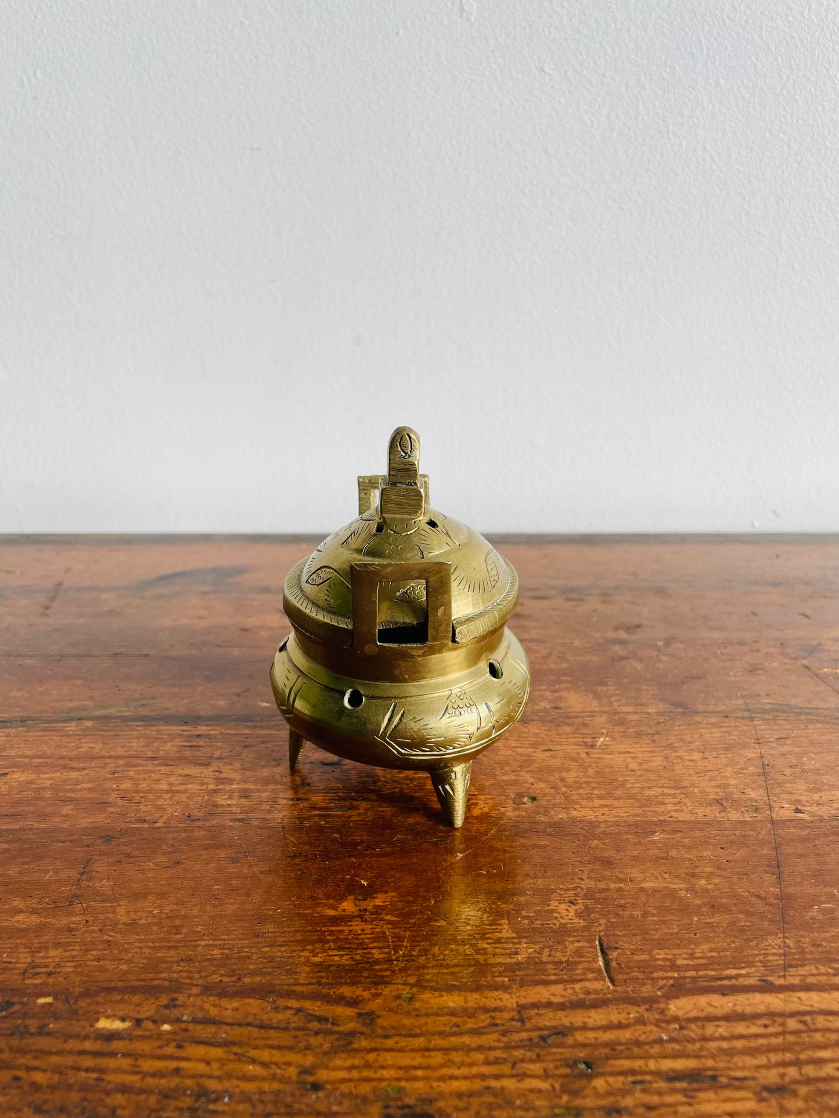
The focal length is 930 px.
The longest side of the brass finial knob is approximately 1.2 in.
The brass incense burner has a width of 2.6 in.
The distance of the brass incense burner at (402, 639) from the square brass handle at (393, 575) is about 1.2 in.
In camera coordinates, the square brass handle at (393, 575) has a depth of 9.9 in.
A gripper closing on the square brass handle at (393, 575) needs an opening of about 1.1 in.
